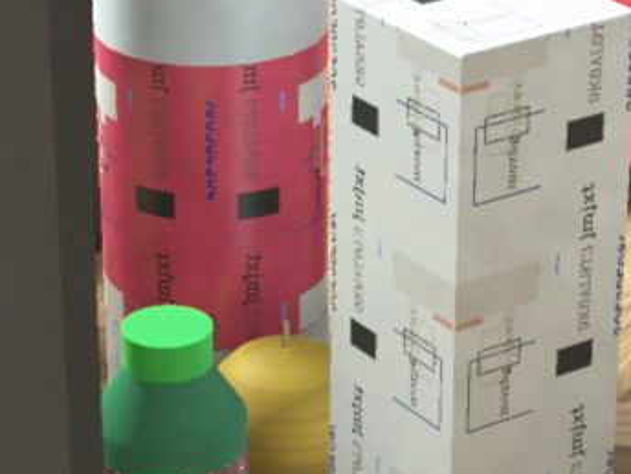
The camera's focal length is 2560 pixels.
Prompt: Camera distance of the spot at pixel [411, 50]?
A: 112.1 cm
B: 222.4 cm
C: 157.9 cm
D: 79.6 cm
Response: D

Prompt: What's the as-the-crow-flies distance from the spot at pixel [197, 13] to the box @ [476, 285]?
A: 16.8 cm
B: 10.7 cm
C: 6.8 cm
D: 4.4 cm
Response: A

Prompt: Checking: how far is the box @ [476, 285] from my camera right now?
A: 37.5 cm
B: 81.1 cm
C: 175.5 cm
D: 17.3 cm
Response: B

Prompt: I'd like to know the distance between the spot at pixel [221, 241] and the spot at pixel [318, 326].
A: 10.3 cm
B: 6.6 cm
Response: B

